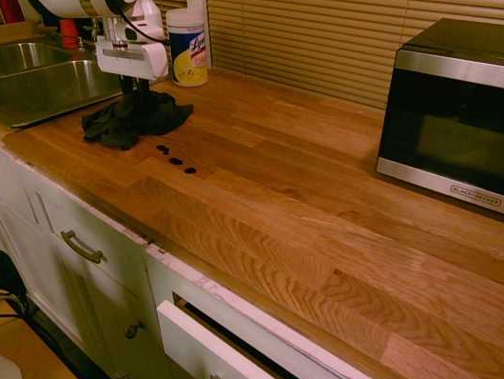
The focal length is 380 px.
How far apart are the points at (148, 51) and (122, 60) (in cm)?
10.0
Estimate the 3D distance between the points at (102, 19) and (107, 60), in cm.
10.5
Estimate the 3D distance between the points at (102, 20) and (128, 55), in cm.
8.3
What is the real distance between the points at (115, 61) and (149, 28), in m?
0.13
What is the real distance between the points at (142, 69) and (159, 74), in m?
0.04
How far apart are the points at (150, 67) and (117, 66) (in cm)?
11.7
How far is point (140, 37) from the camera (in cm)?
74.4
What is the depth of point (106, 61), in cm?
85.5
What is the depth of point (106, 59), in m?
0.85
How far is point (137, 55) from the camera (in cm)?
78.9
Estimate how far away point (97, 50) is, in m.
0.86
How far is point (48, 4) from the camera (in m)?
0.67
